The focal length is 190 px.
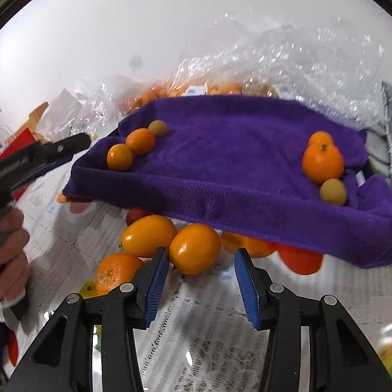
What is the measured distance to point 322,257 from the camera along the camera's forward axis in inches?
4.29

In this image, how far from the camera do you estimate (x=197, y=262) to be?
0.109 metres

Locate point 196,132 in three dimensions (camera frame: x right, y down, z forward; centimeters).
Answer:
(0.0, -9.0, 25.2)

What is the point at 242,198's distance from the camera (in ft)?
0.386

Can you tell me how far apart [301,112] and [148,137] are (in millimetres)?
214

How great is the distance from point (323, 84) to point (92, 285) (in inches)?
15.41

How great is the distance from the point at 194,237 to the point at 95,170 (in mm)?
138

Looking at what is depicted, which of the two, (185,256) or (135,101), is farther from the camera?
(135,101)

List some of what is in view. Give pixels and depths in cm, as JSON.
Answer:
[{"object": "oval orange fruit", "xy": [195, 249], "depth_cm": 11.1}, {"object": "similar oval fruit", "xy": [148, 231], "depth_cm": 12.2}, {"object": "round orange", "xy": [118, 271], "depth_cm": 10.1}]

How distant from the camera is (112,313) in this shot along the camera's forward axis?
0.057 metres

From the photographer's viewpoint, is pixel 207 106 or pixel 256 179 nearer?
pixel 256 179

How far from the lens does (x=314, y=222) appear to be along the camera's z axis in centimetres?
10.3

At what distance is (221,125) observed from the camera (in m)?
0.254

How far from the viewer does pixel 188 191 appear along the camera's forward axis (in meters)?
0.133

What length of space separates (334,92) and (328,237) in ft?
0.796

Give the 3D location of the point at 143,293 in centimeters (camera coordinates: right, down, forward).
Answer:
(-2.4, 4.3, 7.2)

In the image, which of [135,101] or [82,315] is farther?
[135,101]

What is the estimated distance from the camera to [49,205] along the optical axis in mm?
219
